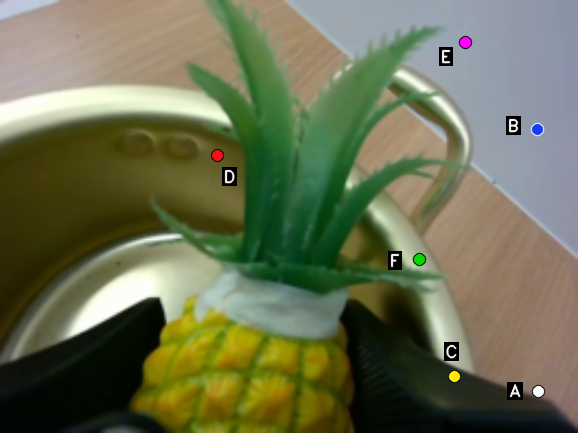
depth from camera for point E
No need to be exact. roughly 184 mm
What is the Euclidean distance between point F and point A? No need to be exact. roughly 123 mm
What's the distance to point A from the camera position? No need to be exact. roughly 163 mm
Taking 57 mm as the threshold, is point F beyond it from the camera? yes
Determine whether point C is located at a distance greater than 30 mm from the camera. yes
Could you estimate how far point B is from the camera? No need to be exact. roughly 183 mm
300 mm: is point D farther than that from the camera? no
